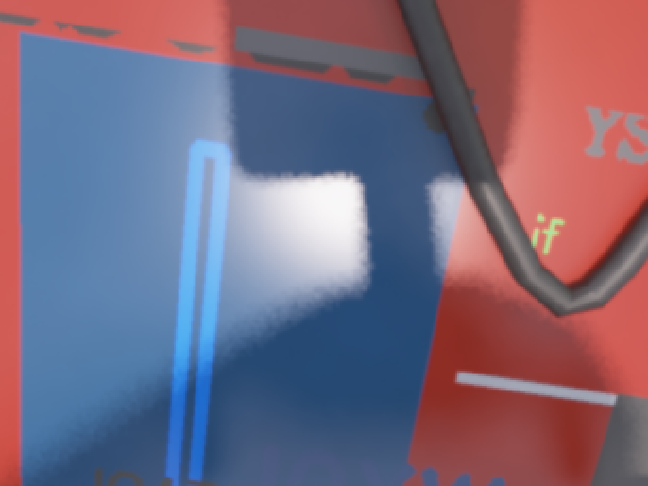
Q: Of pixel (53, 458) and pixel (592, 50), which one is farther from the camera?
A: Pixel (53, 458).
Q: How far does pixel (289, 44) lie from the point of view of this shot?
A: 11.3 cm.
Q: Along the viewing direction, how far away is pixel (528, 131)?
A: 11.3 cm.
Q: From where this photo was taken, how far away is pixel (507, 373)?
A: 12.1 cm.
